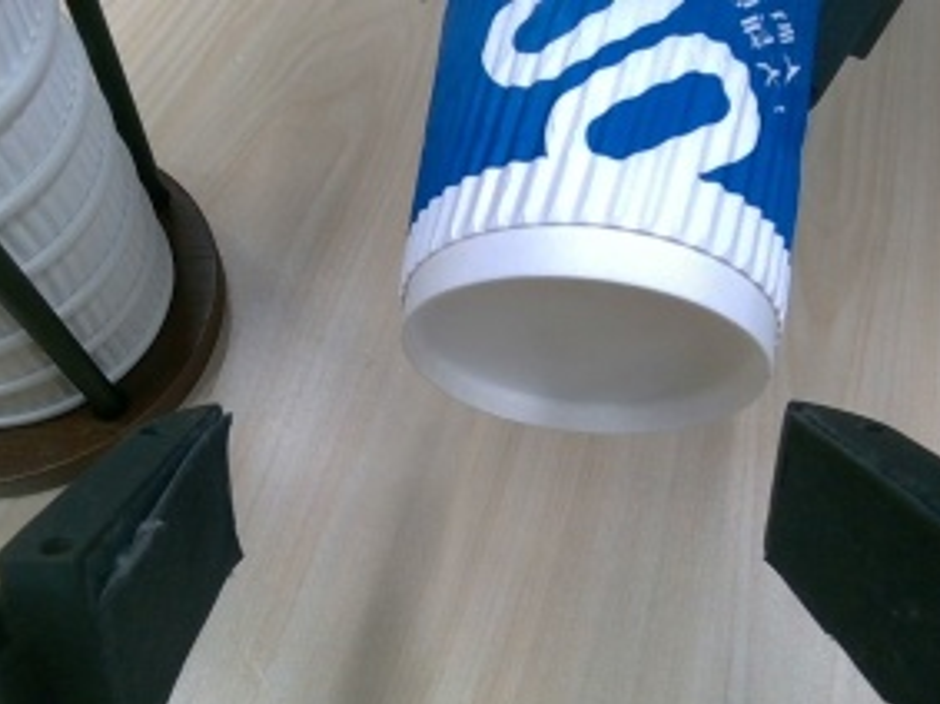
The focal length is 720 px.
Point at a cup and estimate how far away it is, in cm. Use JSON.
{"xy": [606, 204], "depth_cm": 8.9}
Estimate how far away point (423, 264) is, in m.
0.103
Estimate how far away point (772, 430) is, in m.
0.201
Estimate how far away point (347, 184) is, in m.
0.229
